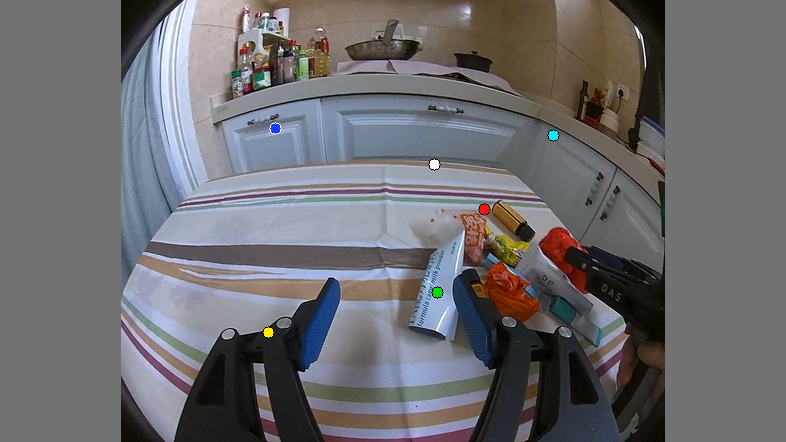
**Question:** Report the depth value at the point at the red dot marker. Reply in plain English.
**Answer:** That's 28.7 cm.

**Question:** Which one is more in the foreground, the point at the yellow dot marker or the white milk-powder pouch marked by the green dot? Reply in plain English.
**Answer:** the point at the yellow dot marker

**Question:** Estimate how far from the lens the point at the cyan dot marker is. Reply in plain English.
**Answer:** Its depth is about 55.5 cm.

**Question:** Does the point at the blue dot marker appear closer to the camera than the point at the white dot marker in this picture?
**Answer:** no

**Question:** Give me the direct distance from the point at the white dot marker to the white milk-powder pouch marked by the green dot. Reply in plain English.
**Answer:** Looks like 30.8 cm.

